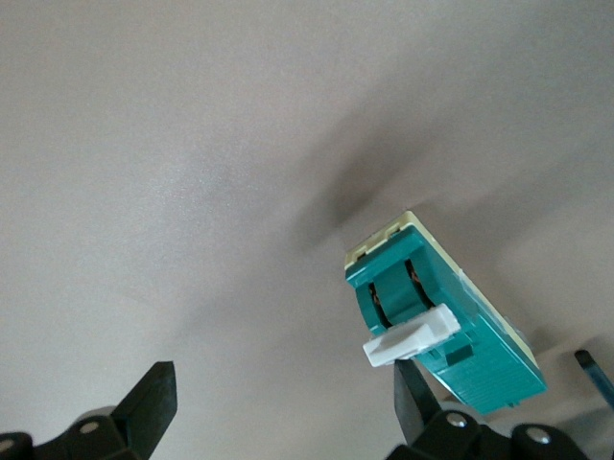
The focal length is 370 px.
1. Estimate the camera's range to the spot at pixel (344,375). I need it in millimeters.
254
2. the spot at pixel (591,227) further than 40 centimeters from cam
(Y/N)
N.
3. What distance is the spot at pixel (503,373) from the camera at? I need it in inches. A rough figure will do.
8
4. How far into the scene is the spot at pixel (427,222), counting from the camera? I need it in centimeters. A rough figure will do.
20
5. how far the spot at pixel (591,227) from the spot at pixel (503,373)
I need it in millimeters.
86
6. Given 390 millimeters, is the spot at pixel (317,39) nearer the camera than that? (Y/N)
Y.
